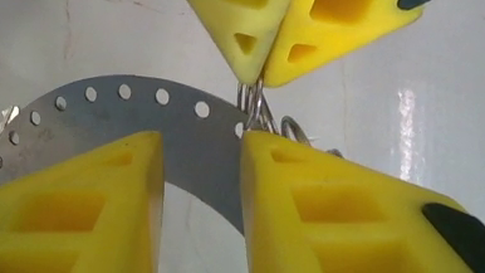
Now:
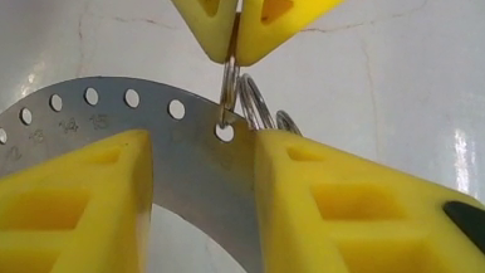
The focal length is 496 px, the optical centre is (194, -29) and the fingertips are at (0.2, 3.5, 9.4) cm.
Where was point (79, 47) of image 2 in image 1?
[67, 25]
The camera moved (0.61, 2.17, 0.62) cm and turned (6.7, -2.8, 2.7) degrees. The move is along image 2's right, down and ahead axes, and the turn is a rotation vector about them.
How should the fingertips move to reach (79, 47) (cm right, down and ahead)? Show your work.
In image 1: (67, 25)
Lens distortion: small
With the camera's turn undone = (67, 25) rotated by (-6.7, 2.8, -2.7) degrees = (94, 89)
Disparity in y = 89 − 47 = 42 px
Pixels from centre = 89 − (-29) = 118 px
Depth = (focal length × move down − pixels from centre × move ahead) / disparity = (496 × 2.17 − 118 × 0.62) / 42 = (1076.32 − 73.16) / 42 = 1003.16 / 42 = 23.9 cm
Right of the camera = (x − centre x) × depth / focal length = (79 − 194) × 23.9 / 496 = -5.5 cm
Down from the camera = (y − centre y) × depth / focal length = (47 − (-29)) × 23.9 / 496 = 3.7 cm
From the fingertips = (right, down, depth) − fingertips = (-5.5, 3.7, 23.9) − (0.2, 3.5, 9.4) = (-5.7, 0.2, 14.5) cm
If I closed now, would that point be between the fingertips? no
